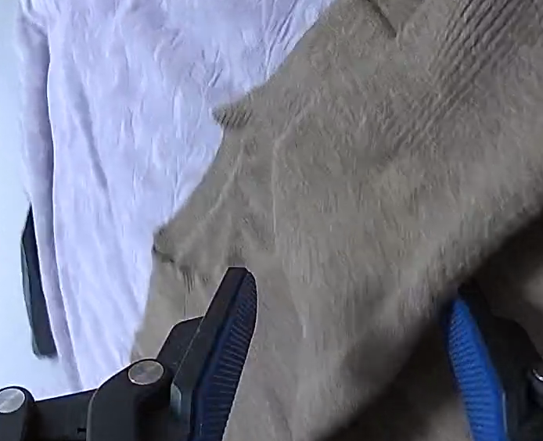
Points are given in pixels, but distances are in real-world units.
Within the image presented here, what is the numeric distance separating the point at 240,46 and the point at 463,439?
23.2 cm

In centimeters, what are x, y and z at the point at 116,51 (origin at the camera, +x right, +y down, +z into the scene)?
(-16.1, -16.4, 44.7)

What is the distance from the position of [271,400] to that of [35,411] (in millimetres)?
168

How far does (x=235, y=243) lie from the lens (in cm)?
24.7

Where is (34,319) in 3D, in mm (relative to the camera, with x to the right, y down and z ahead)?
(-553, 239, 1007)

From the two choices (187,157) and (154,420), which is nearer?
(154,420)

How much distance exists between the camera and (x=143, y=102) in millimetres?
390

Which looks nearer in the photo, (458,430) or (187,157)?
(458,430)

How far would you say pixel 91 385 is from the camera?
67.5cm

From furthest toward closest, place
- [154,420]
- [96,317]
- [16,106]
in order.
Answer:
1. [16,106]
2. [96,317]
3. [154,420]

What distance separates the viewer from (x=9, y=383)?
158.4 cm

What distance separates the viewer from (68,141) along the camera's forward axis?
2.338 feet

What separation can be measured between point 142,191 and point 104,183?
12.6cm

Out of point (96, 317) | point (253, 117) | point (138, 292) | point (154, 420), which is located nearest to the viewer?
point (154, 420)

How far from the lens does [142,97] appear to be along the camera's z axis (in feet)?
1.279

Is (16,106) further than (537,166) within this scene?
Yes

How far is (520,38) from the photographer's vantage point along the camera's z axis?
0.107 metres

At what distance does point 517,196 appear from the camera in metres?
0.103

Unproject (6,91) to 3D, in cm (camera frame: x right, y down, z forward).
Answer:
(-136.0, -58.8, 209.9)

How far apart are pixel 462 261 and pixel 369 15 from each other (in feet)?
0.301

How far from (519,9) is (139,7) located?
375 mm

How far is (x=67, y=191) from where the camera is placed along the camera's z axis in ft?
2.370

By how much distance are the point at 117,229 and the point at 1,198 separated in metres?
1.772
